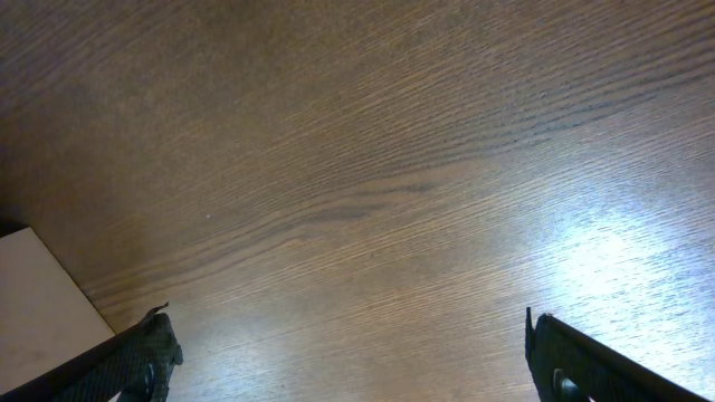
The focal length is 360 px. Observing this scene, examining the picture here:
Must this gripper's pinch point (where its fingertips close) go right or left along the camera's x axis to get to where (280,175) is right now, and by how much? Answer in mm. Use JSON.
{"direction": "left", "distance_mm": 52}

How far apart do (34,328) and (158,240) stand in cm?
11.1

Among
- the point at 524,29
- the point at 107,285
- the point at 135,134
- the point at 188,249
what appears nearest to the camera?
the point at 524,29

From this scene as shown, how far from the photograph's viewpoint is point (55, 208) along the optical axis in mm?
294

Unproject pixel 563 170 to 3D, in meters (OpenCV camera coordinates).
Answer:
(0.133, -0.019, 0.229)

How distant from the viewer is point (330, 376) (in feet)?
1.029

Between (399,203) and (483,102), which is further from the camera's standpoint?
(399,203)

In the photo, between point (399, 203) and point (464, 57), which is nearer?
point (464, 57)

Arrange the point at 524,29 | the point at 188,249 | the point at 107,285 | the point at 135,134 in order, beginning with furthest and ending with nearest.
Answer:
1. the point at 107,285
2. the point at 188,249
3. the point at 135,134
4. the point at 524,29

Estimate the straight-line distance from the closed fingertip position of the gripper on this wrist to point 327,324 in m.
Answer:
0.212

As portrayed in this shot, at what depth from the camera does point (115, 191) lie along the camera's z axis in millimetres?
280

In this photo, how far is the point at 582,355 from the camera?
7.3cm

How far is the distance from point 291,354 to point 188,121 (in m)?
0.207

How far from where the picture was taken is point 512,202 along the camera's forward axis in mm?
240

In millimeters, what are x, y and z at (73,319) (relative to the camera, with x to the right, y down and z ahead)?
(-239, 102, 305)

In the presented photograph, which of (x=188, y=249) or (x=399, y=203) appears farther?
(x=188, y=249)

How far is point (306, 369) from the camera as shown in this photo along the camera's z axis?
314mm

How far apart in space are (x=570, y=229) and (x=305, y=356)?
0.752ft

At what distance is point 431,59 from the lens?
21.8 centimetres

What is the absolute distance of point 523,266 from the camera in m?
0.254

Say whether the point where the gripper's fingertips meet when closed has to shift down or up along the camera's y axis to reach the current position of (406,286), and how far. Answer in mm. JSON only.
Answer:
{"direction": "down", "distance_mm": 30}

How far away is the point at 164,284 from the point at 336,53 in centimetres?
23.5

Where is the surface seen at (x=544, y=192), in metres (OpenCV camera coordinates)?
(0.124, -0.005, 0.235)

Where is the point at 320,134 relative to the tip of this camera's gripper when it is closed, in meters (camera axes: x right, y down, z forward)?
(-0.023, -0.078, 0.148)

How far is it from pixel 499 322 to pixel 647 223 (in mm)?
118

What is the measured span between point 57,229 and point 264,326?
0.629 ft

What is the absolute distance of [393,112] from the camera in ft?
0.759
